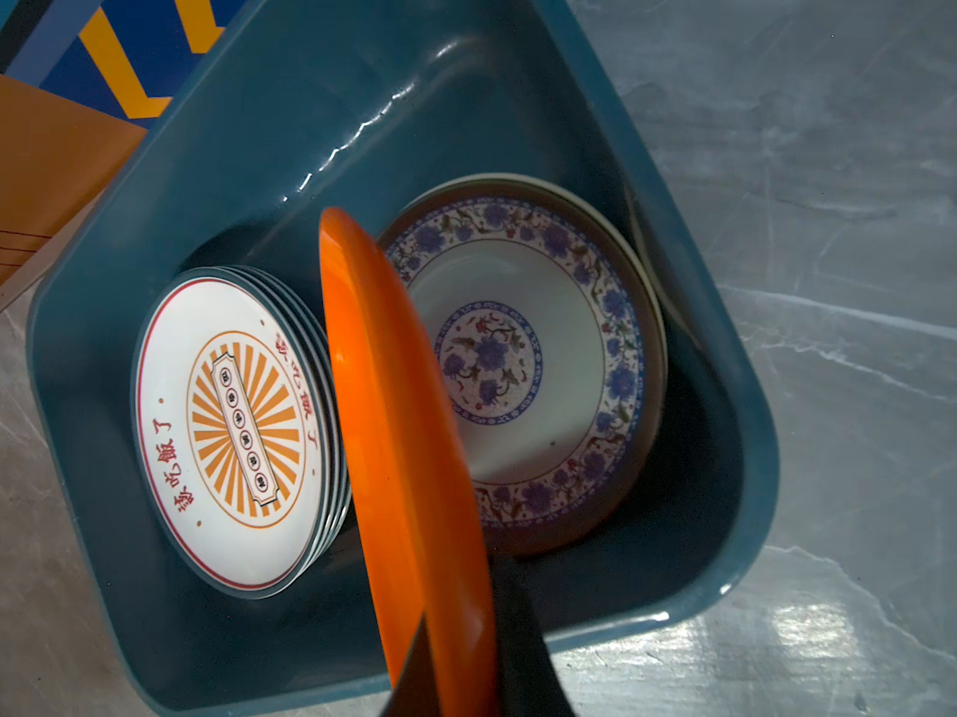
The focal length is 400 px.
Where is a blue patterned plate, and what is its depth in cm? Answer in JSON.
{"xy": [524, 365], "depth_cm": 18.0}
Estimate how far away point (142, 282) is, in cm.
26.4
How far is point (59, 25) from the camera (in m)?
0.24
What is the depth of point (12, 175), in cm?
32.8
